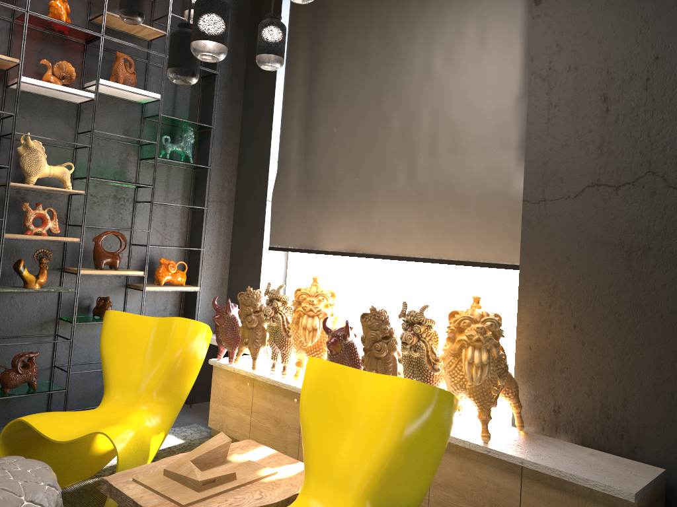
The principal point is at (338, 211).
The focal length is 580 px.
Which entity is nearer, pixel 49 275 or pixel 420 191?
pixel 420 191

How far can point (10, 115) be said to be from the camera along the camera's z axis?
3.77 metres

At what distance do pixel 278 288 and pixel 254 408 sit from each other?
0.80 m

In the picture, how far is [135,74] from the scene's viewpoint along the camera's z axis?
4.50 m

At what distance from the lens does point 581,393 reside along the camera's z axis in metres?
2.72

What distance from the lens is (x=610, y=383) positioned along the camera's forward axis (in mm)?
2637

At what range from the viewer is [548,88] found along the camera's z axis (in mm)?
2974

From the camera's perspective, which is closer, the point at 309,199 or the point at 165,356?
the point at 165,356

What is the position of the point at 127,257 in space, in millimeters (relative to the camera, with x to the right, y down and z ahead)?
(-1646, 360, 4570)

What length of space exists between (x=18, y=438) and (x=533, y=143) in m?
2.99

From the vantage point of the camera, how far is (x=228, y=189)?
5033 millimetres

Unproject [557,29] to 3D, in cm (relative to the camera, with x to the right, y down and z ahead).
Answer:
(111, -93, 297)

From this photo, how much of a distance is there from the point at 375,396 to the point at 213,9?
4.98 ft

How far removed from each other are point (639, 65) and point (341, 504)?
2280mm

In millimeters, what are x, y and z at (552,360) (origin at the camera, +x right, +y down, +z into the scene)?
(1034, 721, 2828)

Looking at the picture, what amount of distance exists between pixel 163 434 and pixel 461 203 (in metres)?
2.15

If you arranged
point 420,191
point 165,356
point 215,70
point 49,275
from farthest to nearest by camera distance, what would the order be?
point 215,70 > point 49,275 > point 420,191 > point 165,356

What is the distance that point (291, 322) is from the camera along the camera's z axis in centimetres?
343

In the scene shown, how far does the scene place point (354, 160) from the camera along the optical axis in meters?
4.15

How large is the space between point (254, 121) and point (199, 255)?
122 cm

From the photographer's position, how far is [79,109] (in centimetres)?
428

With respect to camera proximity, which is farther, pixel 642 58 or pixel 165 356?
pixel 165 356

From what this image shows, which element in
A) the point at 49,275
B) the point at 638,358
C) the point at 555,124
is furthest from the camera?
the point at 49,275
